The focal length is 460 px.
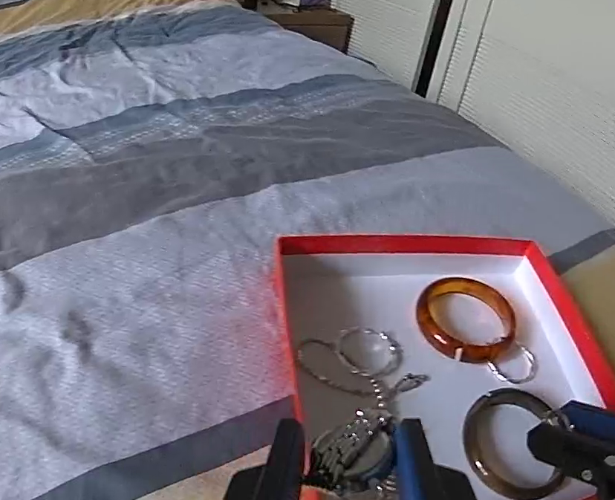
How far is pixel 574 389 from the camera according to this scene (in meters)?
0.275

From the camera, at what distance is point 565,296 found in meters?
0.293

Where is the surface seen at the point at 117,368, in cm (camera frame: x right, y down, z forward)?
(-11.5, 6.7, 25.1)

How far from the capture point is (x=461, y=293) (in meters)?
0.331

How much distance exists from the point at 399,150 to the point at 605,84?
0.822 metres

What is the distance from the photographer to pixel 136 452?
21.2 cm

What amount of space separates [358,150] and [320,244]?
0.690 feet

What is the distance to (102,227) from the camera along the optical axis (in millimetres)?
344

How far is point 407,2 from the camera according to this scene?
1.414 m

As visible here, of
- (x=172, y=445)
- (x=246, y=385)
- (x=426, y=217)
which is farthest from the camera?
(x=426, y=217)

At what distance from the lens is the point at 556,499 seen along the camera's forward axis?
212 mm

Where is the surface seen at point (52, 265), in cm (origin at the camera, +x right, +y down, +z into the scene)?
(-19.3, 0.6, 30.7)

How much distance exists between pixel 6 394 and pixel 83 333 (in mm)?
66

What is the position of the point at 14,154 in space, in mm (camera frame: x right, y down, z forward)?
(-335, -119, 438)

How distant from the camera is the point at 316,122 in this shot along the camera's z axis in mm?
539

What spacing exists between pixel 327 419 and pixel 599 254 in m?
0.349

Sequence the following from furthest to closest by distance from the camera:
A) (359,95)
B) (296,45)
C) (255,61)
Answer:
(296,45) > (255,61) > (359,95)

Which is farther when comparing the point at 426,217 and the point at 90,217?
the point at 426,217

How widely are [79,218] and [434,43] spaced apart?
4.555 ft

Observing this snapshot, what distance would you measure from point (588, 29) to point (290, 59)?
0.792 metres

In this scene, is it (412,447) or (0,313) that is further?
(0,313)

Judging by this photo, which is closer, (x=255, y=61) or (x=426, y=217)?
(x=426, y=217)

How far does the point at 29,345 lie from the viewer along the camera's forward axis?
25.3cm
